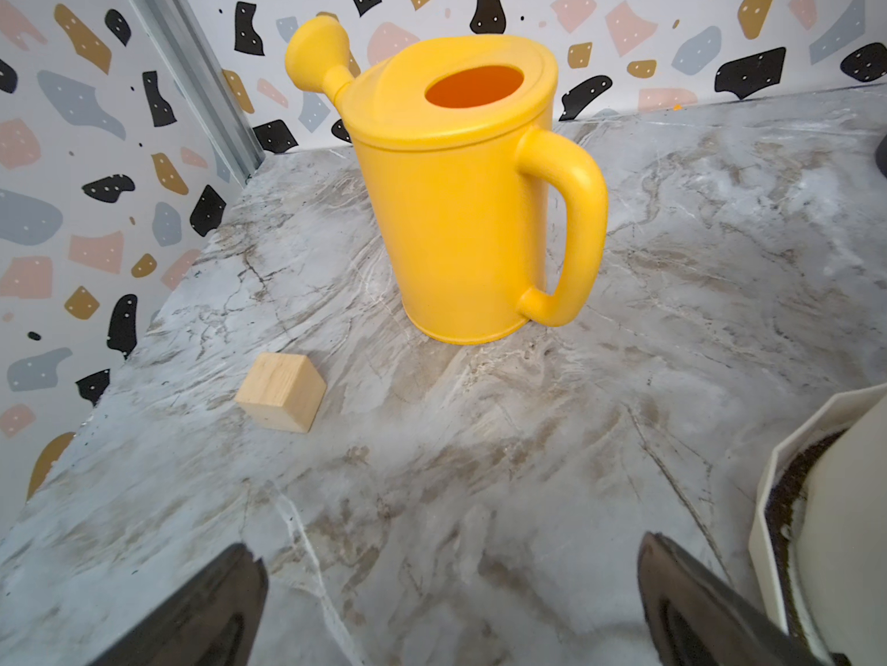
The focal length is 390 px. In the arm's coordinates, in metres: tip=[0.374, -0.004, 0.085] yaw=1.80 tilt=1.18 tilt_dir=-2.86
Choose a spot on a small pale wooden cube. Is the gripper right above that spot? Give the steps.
Small pale wooden cube: pixel (279, 396)
Spot straight below the gripper: (478, 612)
Offset right in the picture ≈ -0.094 m
Offset up in the picture ≈ 0.085 m
Picture right, in the arm's axes = (cos(yaw), sin(yaw)) = (cos(1.80), sin(1.80)) = (-0.227, 0.974)
Picture up, in the arm's axes = (-sin(yaw), cos(yaw)) = (-0.974, -0.227)
Move = offset right * picture right + offset up * picture up = -0.094 * (-0.227, 0.974) + 0.085 * (-0.974, -0.227) = (-0.061, -0.111) m
Target = tip + move = (0.374, -0.004) + (-0.061, -0.111) = (0.313, -0.115) m
Distance to move = sqrt((-0.061)^2 + (-0.111)^2) = 0.127 m
Lined up (within 0.02 m)? 0.127 >= 0.02, so no
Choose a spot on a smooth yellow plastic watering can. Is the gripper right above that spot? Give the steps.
Smooth yellow plastic watering can: pixel (447, 113)
Spot straight below the gripper: (478, 612)
Offset right in the picture ≈ 0.006 m (measured parallel to the ground, though from here the point appears left of the landing spot)
Offset up in the picture ≈ 0.137 m
Picture right, in the arm's axes = (cos(yaw), sin(yaw)) = (cos(1.80), sin(1.80)) = (-0.227, 0.974)
Picture up, in the arm's axes = (-sin(yaw), cos(yaw)) = (-0.974, -0.227)
Move = offset right * picture right + offset up * picture up = 0.006 * (-0.227, 0.974) + 0.137 * (-0.974, -0.227) = (-0.135, -0.025) m
Target = tip + move = (0.374, -0.004) + (-0.135, -0.025) = (0.239, -0.029) m
Distance to move = sqrt((-0.135)^2 + (-0.025)^2) = 0.137 m
Lined up (within 0.02 m)? 0.137 >= 0.02, so no
